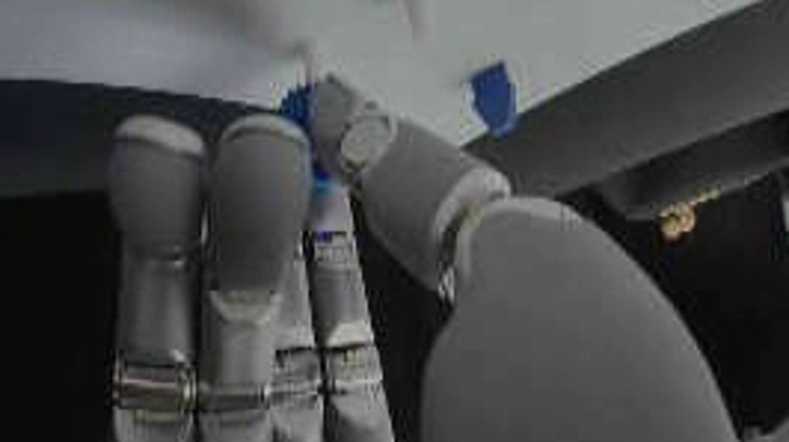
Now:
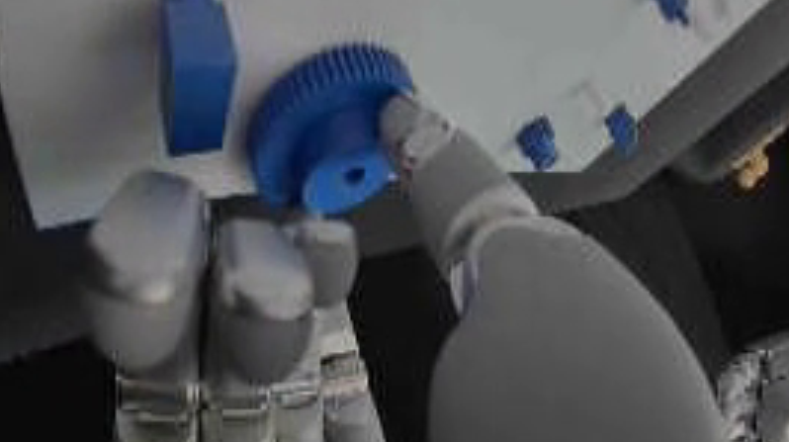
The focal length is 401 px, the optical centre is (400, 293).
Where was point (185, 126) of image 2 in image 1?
moved
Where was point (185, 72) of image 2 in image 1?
moved
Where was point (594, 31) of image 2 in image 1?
out of view
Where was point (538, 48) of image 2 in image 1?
out of view
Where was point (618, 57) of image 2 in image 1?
out of view
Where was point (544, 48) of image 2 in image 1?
out of view
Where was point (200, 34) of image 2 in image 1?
moved
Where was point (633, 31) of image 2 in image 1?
out of view
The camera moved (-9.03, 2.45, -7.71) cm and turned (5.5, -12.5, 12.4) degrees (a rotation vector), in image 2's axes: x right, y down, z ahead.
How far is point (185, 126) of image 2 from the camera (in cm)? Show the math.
In image 1: it moved, so can't triangulate
Depth by eye ≈ 7.0 cm
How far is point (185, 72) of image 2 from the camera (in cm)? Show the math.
In image 1: it moved, so can't triangulate
Depth by eye ≈ 6.1 cm
